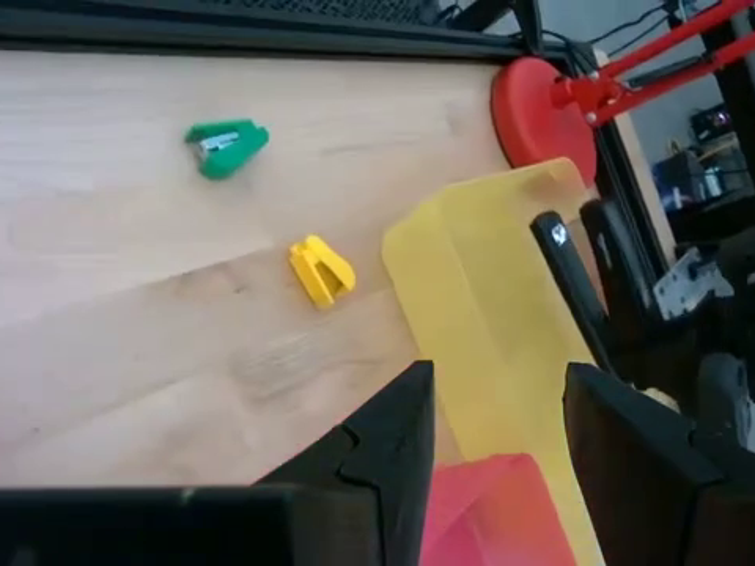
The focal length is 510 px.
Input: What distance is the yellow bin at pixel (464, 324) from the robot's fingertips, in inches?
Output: 7.8
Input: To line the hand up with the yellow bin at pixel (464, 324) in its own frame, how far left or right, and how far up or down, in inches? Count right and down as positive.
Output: [-0.1, 2.8]
